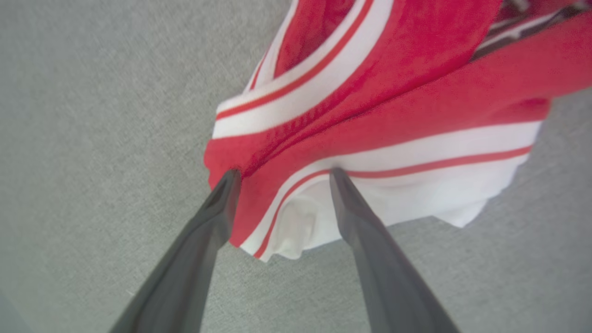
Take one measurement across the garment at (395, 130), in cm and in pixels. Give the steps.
Real size: about 15.9 cm
Opposite edges: (213, 130), (537, 130)
Size in the image = 537 - 213 = 324 px
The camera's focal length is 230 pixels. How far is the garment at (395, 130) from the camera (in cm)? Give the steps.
Distance from the camera = focal length * real size / size in the image = 230 * 15.9 / 324 = 11.3 cm
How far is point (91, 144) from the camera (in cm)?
15.1
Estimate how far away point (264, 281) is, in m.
0.14
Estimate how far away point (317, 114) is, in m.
0.11
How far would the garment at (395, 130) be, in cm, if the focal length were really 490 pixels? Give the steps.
Distance from the camera = focal length * real size / size in the image = 490 * 15.9 / 324 = 24.0 cm
